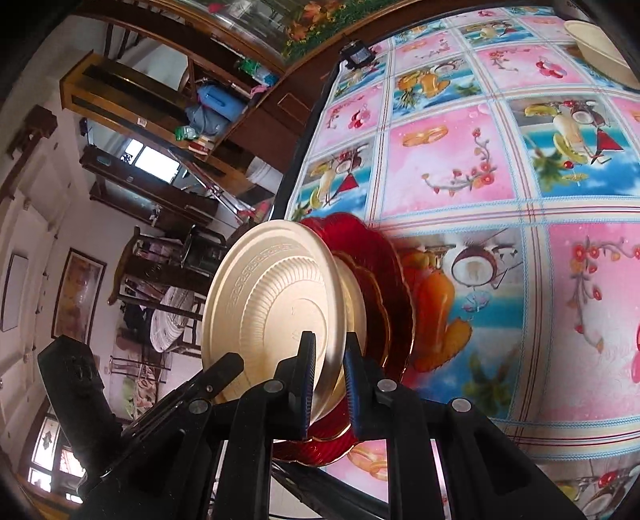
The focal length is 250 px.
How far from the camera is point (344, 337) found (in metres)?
0.108

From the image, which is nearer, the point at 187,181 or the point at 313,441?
the point at 313,441

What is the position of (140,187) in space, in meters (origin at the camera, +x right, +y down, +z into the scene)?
(-2.653, -1.244, 2.606)

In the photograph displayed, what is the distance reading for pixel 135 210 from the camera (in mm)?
3393

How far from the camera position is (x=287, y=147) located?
1.470 metres

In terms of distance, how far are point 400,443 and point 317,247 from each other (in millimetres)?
100

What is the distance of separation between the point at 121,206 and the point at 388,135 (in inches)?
197.07

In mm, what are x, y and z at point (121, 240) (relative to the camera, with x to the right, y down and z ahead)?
(-3809, -638, 3359)

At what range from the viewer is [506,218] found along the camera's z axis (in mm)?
138

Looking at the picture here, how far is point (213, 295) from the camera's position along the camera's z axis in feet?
0.645

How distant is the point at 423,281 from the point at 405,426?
0.130 metres

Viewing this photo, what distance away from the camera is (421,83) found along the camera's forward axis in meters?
0.242

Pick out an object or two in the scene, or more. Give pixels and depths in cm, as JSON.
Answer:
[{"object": "red plate", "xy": [383, 280], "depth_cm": 15.5}]

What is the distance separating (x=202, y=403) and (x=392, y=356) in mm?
109

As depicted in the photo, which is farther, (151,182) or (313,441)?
(151,182)

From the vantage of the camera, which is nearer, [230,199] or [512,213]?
[512,213]

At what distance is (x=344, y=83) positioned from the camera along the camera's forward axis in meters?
0.396

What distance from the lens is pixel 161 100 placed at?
1307 mm
